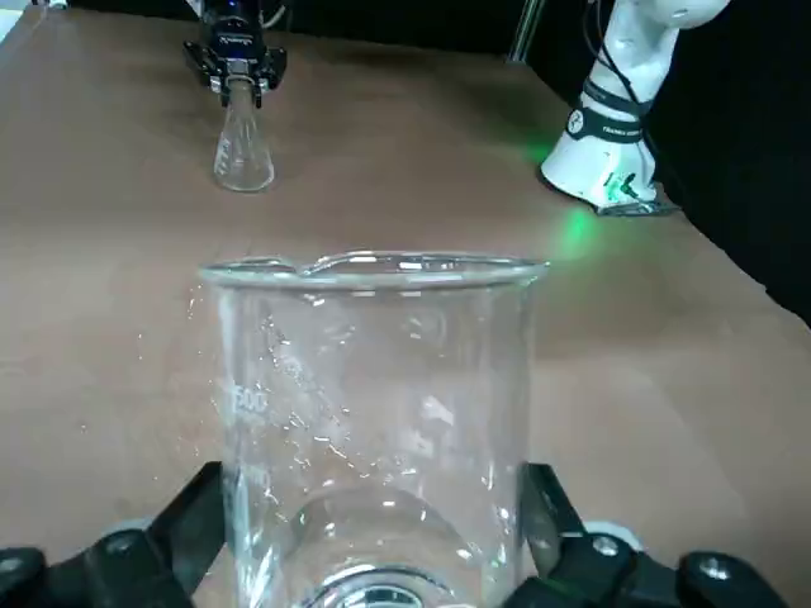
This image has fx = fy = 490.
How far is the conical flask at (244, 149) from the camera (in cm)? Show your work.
Actual span ~ 15.4 cm
Opposite edges: (244, 79), (244, 191)
Apparent span = 191 - 79 = 112 px
Depth = focal length * actual span / apparent span = 490 * 15.4 / 112 = 67.4 cm
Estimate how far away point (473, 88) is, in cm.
118.5
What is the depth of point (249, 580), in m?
0.152
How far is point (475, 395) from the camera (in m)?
0.193
